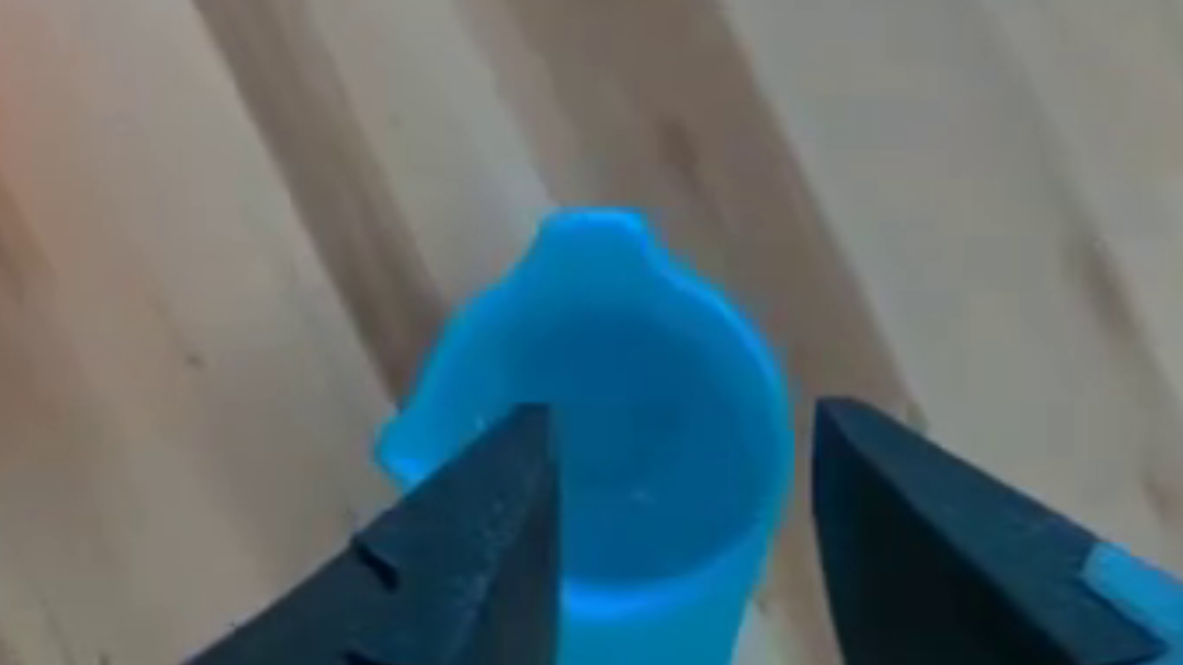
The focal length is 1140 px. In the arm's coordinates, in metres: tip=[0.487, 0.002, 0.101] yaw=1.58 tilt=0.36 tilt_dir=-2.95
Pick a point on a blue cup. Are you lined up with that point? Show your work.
Blue cup: at (607, 337)
Going straight down, the gripper lands at: (686, 366)
Gap right in the picture ~ -0.013 m
Gap up in the picture ~ 0.005 m
Picture right, in the arm's axes = (cos(yaw), sin(yaw)) = (cos(1.58), sin(1.58)) = (-0.009, 1.000)
Picture up, in the arm's axes = (-sin(yaw), cos(yaw)) = (-1.000, -0.009)
Move = gap right * picture right + gap up * picture up = -0.013 * (-0.009, 1.000) + 0.005 * (-1.000, -0.009) = (-0.005, -0.013) m
Goal = tip + move = (0.487, 0.002) + (-0.005, -0.013) = (0.482, -0.011) m
Length of the move = sqrt((-0.005)**2 + (-0.013)**2) = 0.014 m
Lined up (within 0.02 m)? 0.014 < 0.02, so yes
